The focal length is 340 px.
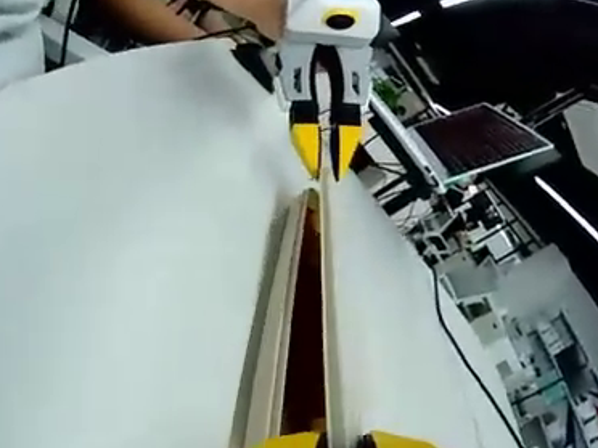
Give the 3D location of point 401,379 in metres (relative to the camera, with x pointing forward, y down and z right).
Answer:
(0.275, 0.141, 0.091)

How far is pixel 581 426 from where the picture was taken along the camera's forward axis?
2.72 m

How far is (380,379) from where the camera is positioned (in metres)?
0.24

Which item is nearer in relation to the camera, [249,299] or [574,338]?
[249,299]

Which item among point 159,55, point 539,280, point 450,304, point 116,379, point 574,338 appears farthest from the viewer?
point 539,280

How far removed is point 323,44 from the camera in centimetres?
27.5

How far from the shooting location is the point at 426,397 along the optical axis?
0.978 feet

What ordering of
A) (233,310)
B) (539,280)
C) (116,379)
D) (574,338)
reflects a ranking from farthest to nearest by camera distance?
(539,280) → (574,338) → (233,310) → (116,379)

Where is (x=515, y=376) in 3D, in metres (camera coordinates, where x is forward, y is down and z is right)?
(3.040, 1.707, 2.483)

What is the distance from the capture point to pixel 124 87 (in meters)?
0.20

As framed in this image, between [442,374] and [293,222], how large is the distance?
301 mm

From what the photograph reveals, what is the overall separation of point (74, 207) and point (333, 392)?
13.3 cm

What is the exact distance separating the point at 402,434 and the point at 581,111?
11.365 ft

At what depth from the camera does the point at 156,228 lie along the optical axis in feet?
0.52

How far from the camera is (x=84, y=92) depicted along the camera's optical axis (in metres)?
0.16

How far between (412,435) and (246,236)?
205mm

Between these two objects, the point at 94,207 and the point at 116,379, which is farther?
the point at 94,207

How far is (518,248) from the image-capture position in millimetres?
5153

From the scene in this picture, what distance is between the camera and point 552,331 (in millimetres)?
4078

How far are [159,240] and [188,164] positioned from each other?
0.243 feet

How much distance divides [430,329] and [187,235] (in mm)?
401

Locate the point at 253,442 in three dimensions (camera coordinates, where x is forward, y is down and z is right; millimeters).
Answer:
(116, 87, -22)

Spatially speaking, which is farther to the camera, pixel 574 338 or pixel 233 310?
pixel 574 338
